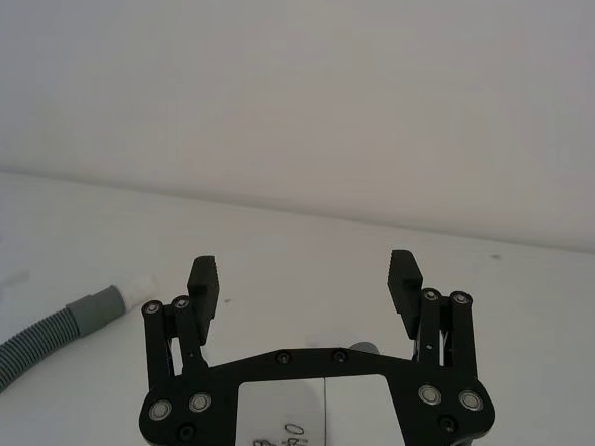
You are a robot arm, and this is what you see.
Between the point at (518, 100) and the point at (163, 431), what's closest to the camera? point at (163, 431)
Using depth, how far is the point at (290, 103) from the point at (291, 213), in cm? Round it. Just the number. 14
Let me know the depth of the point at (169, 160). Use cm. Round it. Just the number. 51
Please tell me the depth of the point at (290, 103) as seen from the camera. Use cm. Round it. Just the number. 42
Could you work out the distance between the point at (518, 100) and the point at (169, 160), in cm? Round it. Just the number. 40
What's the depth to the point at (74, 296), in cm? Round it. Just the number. 36
